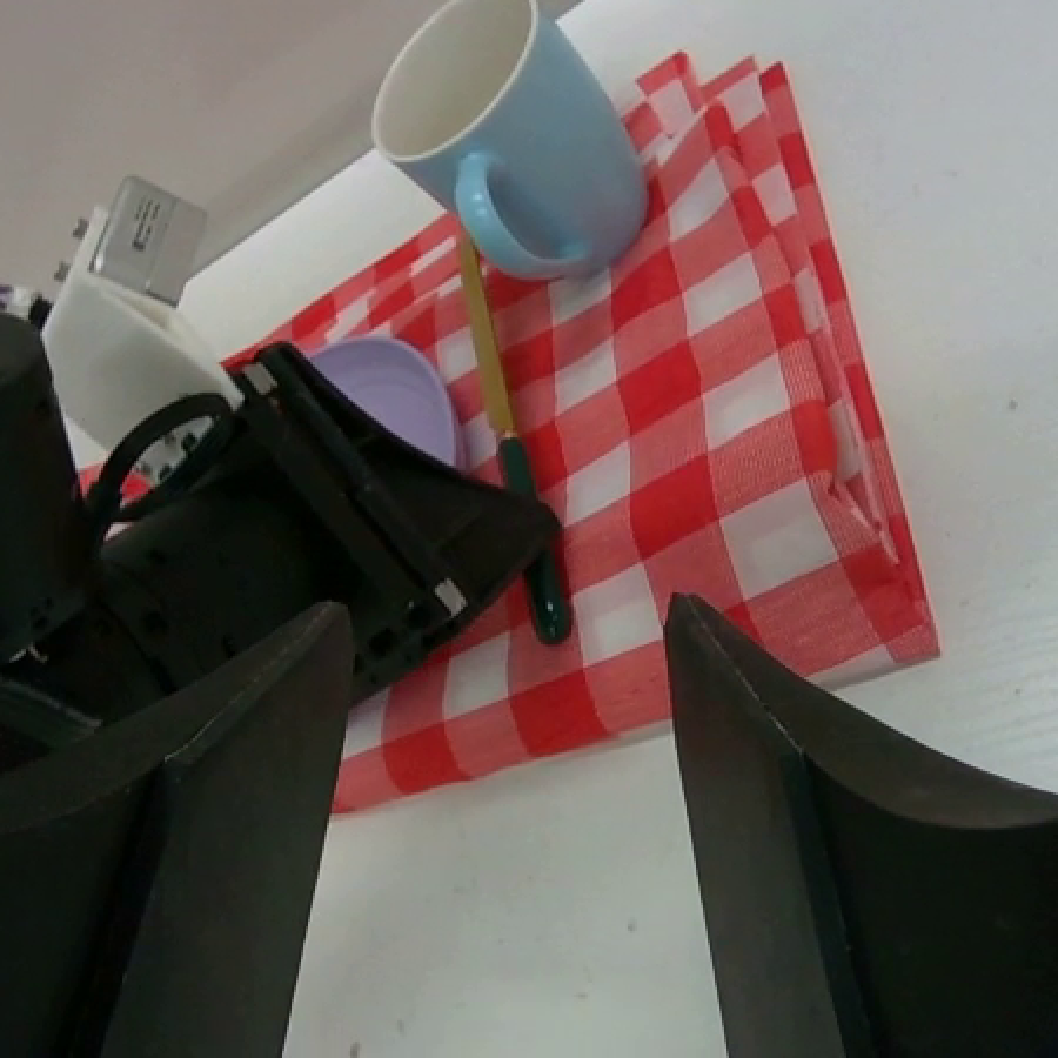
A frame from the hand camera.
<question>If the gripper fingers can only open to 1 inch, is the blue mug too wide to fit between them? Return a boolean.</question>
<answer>True</answer>
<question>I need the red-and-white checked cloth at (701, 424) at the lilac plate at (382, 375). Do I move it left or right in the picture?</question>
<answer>Left</answer>
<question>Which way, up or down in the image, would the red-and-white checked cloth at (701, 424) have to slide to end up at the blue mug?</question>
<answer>Up</answer>
